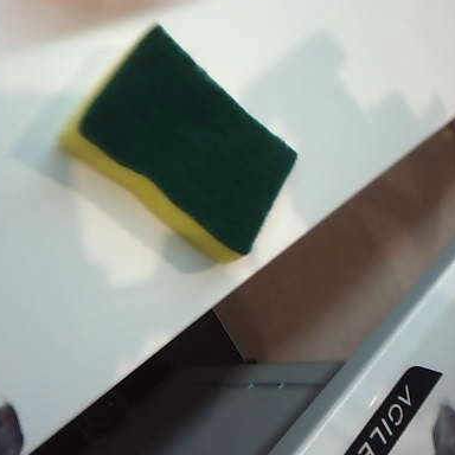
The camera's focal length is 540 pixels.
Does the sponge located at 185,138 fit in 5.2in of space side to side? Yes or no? yes
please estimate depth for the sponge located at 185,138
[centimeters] 25.6cm
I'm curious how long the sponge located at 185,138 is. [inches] 4.0in
